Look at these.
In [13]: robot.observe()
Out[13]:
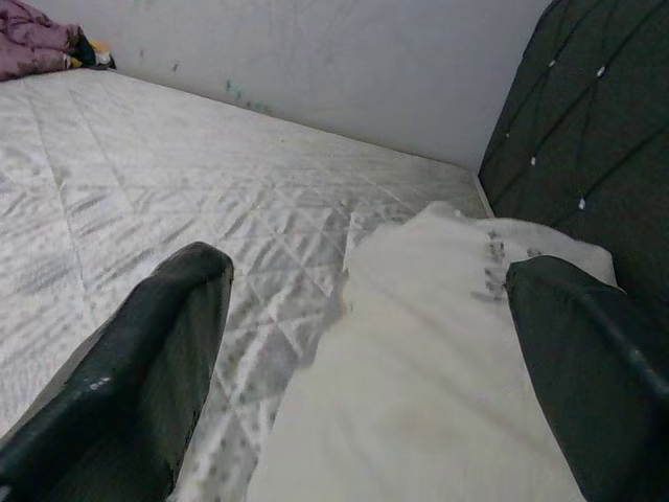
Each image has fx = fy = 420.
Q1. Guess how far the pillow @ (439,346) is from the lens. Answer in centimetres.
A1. From the viewpoint of this photo, the pillow @ (439,346) is 30.3 centimetres away.

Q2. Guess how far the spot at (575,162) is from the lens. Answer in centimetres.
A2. The spot at (575,162) appears at a camera distance of 68.9 centimetres.

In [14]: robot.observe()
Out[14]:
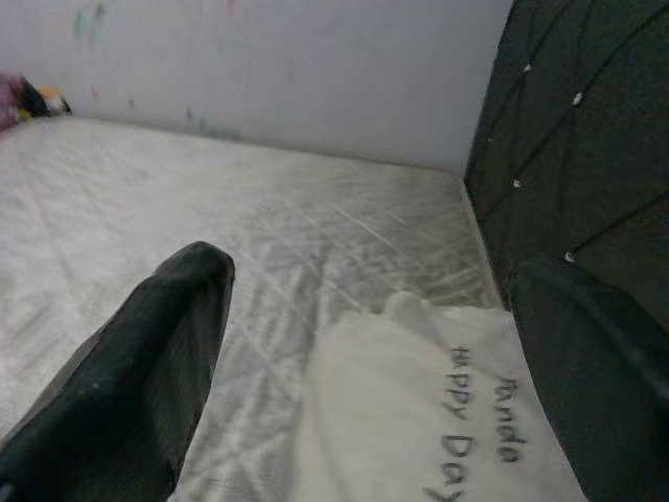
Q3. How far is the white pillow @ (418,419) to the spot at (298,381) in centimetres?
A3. The Euclidean distance from the white pillow @ (418,419) to the spot at (298,381) measures 26.4 centimetres.

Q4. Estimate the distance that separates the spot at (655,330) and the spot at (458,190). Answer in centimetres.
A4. Measured in 3D, the distance from the spot at (655,330) to the spot at (458,190) is 112.0 centimetres.

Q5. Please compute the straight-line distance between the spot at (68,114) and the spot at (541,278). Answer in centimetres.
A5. The spot at (68,114) and the spot at (541,278) sit about 160.0 centimetres from each other.

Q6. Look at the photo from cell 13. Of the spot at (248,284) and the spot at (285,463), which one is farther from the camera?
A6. Of the spot at (285,463) and the spot at (248,284), the more distant from the viewpoint is the spot at (248,284).

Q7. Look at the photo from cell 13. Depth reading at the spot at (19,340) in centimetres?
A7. The estimated depth of the spot at (19,340) from the camera is 42.6 centimetres.

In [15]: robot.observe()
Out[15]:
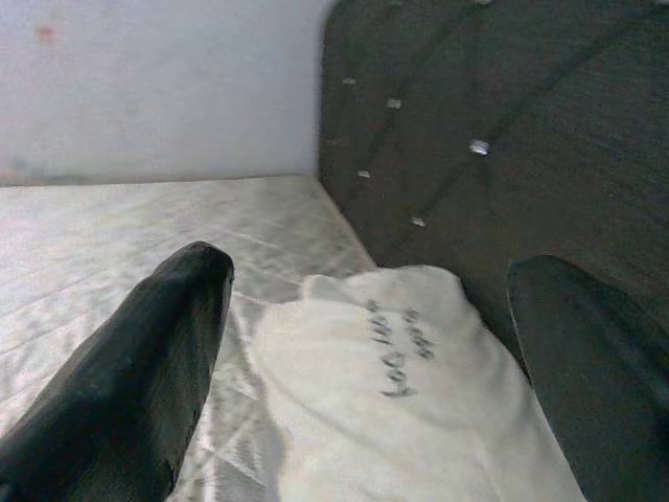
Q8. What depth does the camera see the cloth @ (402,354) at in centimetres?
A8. The picture puts the cloth @ (402,354) at a depth of 48.3 centimetres.

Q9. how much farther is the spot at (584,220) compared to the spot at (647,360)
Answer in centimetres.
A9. The additional distance from the camera to the spot at (584,220), beyond the spot at (647,360), is 36.5 centimetres.

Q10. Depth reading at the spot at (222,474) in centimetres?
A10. The picture puts the spot at (222,474) at a depth of 53.1 centimetres.

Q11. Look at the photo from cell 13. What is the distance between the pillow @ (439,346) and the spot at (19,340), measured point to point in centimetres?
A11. A straight line from the pillow @ (439,346) to the spot at (19,340) would be 40.9 centimetres long.

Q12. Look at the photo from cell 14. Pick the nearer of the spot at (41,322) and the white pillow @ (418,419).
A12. When the spot at (41,322) and the white pillow @ (418,419) are compared by distance to the camera, the closer is the white pillow @ (418,419).

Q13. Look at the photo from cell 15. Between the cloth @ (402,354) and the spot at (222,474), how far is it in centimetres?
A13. A string stretched from the spot at (222,474) to the cloth @ (402,354) would measure 27.5 centimetres.

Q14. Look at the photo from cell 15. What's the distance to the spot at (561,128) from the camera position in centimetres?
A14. The spot at (561,128) is at a depth of 44.7 centimetres.

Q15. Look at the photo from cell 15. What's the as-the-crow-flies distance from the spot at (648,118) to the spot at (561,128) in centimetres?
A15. The Euclidean distance from the spot at (648,118) to the spot at (561,128) measures 8.9 centimetres.

